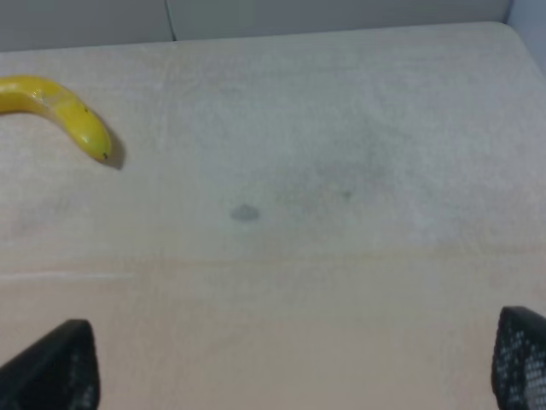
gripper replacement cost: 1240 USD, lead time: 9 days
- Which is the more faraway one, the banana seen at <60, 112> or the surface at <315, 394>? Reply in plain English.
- Of the banana seen at <60, 112> and the surface at <315, 394>, the more remote from the camera is the banana seen at <60, 112>.
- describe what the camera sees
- A yellow banana lies at the upper left of a mostly empty, pale, worn tabletop, with dark gripper fingers poking in at the two bottom corners.
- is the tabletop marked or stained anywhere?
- Yes, there are some dark grey spots on it.
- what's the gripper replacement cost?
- 1240 USD
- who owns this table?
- Can't tell from the photo.
